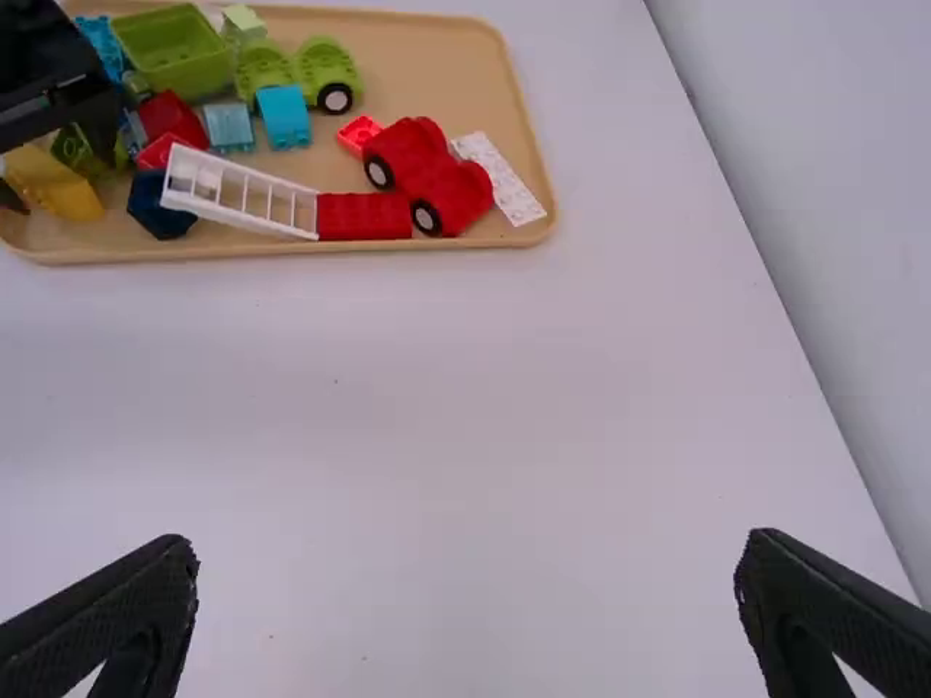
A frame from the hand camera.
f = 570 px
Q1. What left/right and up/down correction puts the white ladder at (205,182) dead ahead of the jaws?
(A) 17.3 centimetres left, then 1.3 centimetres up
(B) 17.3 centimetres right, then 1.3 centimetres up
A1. A

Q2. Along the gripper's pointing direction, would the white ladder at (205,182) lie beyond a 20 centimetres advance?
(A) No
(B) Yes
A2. B

